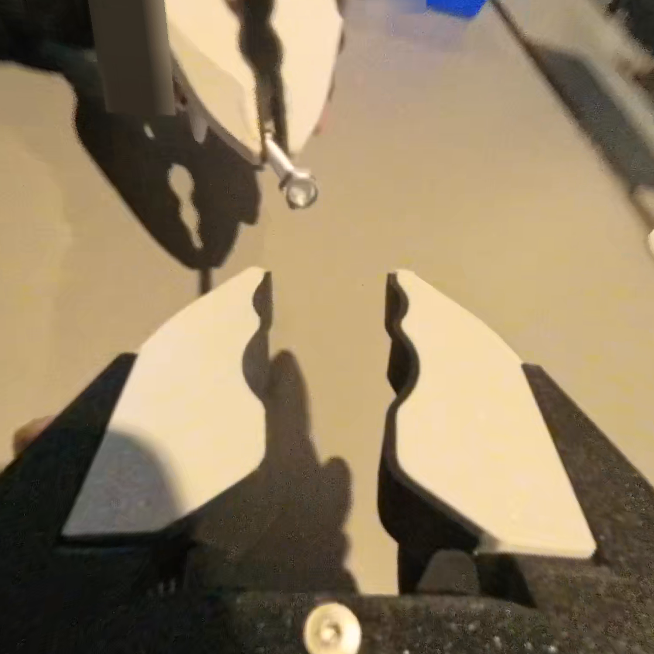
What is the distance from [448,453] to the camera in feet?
0.24

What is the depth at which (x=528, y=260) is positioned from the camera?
32.0 centimetres

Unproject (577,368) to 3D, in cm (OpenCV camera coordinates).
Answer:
(14.9, 2.3, 28.0)

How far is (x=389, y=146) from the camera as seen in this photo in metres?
0.34

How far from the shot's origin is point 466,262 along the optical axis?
29.8cm

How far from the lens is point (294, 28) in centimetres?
15.2

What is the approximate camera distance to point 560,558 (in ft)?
0.20

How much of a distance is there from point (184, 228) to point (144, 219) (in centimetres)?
2.0

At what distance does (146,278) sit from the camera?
21.7 centimetres

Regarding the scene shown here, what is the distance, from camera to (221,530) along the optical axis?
71mm

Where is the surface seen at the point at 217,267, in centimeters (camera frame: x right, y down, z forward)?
(-5.4, -3.1, 23.4)

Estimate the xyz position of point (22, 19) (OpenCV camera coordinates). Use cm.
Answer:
(-15.4, -15.7, 23.2)

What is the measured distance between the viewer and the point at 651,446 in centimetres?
26.6
